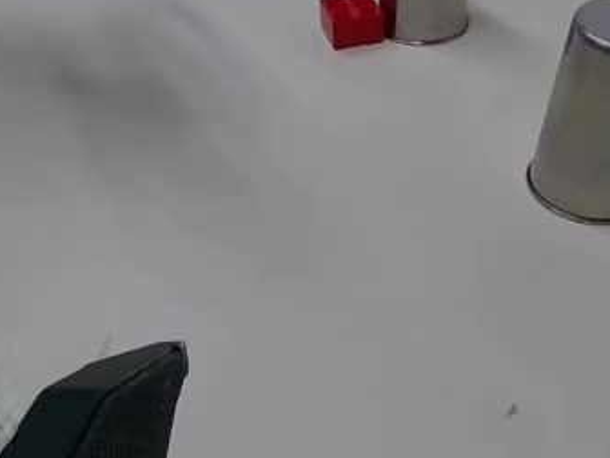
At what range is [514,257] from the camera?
0.294 metres

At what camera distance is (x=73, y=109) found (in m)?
0.400

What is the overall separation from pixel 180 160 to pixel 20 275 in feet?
0.308

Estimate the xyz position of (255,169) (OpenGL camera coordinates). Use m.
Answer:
(-0.023, 0.028, -0.349)

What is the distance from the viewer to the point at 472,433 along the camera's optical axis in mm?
229

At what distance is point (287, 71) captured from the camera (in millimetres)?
413

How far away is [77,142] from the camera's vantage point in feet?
1.235

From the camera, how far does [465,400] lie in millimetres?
240

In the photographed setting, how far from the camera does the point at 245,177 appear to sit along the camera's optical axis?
34.6cm

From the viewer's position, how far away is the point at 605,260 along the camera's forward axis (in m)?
0.289

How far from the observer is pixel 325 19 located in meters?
0.431

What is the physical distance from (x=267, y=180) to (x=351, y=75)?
0.328 ft

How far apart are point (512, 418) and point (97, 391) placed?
0.607ft

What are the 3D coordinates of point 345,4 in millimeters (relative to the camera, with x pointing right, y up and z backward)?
(24, 128, -423)

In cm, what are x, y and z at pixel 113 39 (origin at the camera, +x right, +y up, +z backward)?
(-11.4, 11.3, -45.2)

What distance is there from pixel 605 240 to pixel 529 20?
0.193 m

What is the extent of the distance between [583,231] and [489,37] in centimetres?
17.0
